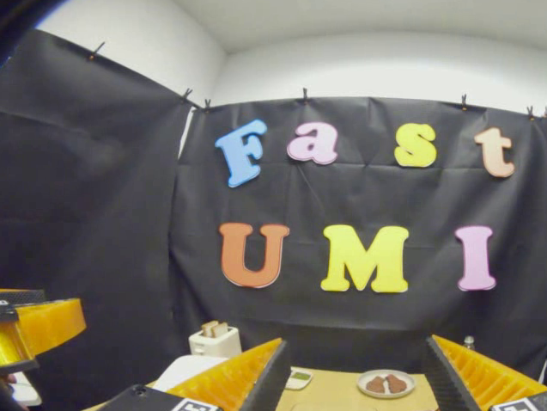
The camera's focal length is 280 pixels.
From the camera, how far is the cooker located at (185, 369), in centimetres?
It's roughly 55 cm from the lens.
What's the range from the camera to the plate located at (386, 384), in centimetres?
I'd estimate 68 cm.
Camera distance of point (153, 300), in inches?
Close to 42 in.
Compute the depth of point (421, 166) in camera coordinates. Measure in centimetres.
Somewhere near 114 cm.
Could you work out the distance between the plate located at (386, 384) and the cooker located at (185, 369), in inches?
My estimate is 26 in.
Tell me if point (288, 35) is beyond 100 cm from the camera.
Yes.
